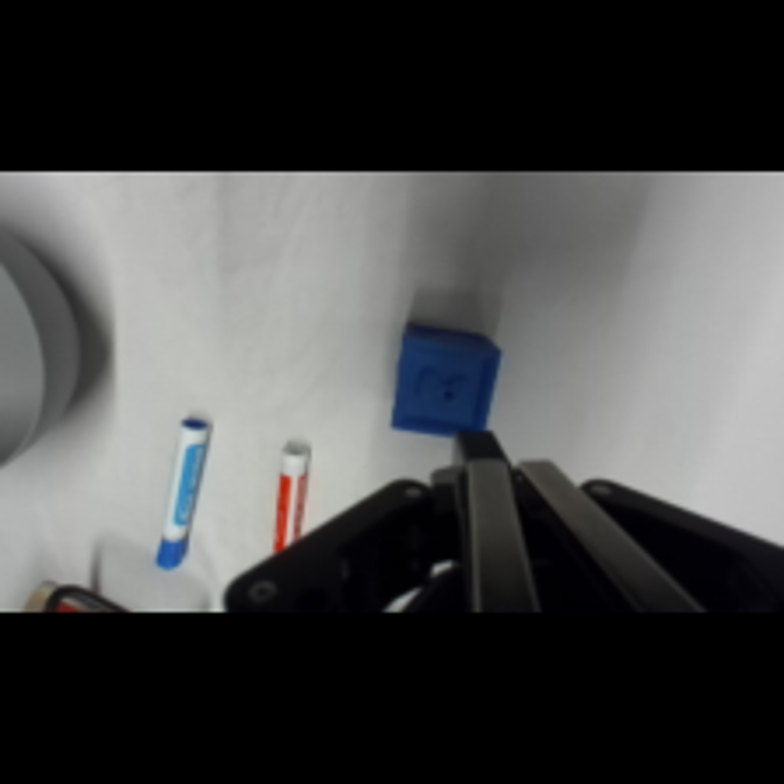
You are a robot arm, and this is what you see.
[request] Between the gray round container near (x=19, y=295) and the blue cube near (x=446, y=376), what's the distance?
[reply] 22.7 cm
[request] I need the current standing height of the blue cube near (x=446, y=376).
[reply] 5.0 cm
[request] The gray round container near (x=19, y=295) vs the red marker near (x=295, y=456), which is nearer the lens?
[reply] the gray round container
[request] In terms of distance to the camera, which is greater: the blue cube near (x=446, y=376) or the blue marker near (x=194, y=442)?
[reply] the blue marker
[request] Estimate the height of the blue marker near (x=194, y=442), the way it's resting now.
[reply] 1.5 cm
